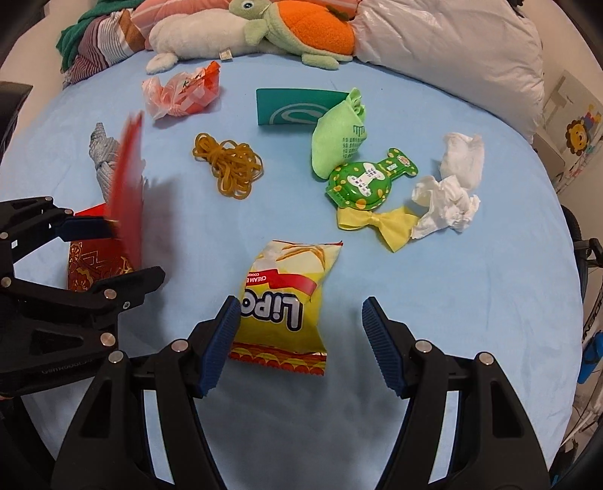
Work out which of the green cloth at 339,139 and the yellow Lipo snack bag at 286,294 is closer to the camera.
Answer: the yellow Lipo snack bag
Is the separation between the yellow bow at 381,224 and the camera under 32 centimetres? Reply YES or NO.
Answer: YES
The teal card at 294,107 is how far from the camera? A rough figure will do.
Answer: around 18 centimetres
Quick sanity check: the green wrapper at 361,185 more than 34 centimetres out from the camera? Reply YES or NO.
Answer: NO
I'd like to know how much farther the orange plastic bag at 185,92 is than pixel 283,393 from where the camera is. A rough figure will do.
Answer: around 7 centimetres
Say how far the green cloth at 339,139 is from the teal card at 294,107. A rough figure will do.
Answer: around 6 centimetres
